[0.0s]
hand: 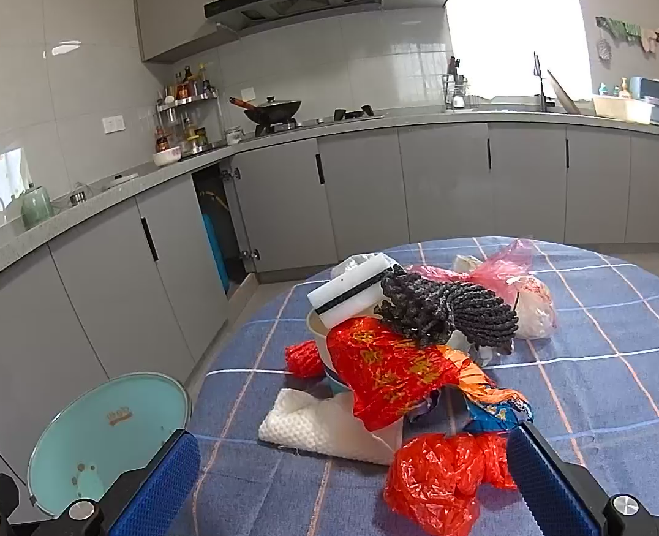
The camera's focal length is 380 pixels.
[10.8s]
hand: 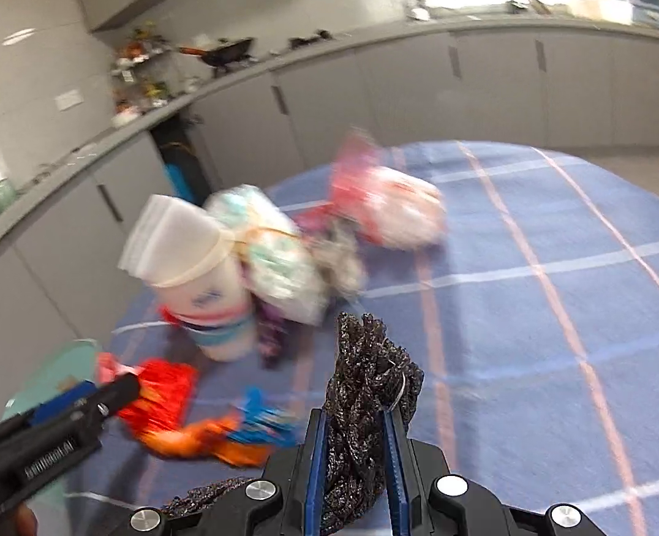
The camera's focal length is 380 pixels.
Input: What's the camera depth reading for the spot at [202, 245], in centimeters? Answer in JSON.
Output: {"answer_cm": 24.3}
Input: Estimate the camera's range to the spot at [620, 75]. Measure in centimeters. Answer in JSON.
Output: {"answer_cm": 129.9}
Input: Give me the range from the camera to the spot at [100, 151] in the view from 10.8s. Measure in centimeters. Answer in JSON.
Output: {"answer_cm": 102.3}
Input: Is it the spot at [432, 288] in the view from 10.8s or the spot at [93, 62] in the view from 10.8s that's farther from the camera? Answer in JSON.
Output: {"answer": "spot at [93, 62] in the view from 10.8s"}
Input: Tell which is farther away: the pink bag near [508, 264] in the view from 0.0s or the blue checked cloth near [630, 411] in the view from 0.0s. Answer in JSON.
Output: {"answer": "pink bag"}
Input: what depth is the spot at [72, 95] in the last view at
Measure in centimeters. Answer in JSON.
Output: {"answer_cm": 148.9}
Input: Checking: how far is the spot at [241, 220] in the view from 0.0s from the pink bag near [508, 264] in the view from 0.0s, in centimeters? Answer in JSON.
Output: {"answer_cm": 175.1}
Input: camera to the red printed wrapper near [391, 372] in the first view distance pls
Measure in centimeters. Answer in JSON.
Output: {"answer_cm": 21.3}
